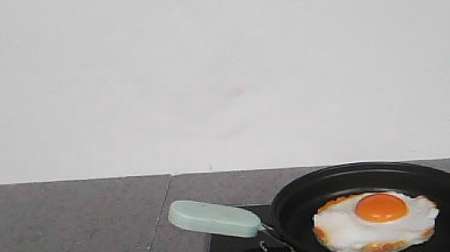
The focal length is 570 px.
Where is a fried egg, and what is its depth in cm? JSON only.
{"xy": [382, 223], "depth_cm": 44.5}
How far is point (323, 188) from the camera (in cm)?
50.5
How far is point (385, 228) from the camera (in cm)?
43.9
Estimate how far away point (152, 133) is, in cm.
70.7
